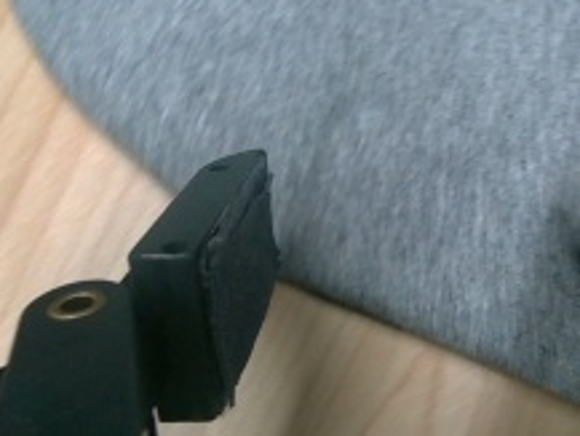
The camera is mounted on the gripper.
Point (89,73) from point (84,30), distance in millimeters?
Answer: Between point (89,73) and point (84,30), the distance is 12 millimetres.
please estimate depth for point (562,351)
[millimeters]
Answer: Point (562,351) lies at roughly 95 millimetres from the camera.
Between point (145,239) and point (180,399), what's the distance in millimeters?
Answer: The distance of point (145,239) from point (180,399) is about 21 millimetres.
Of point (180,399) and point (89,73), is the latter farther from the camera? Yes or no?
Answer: Yes
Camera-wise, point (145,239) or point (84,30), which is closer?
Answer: In this photo, of point (145,239) and point (84,30), the one closer to the camera is point (145,239).
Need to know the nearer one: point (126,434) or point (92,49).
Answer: For point (126,434) versus point (92,49), closer to the camera is point (126,434).
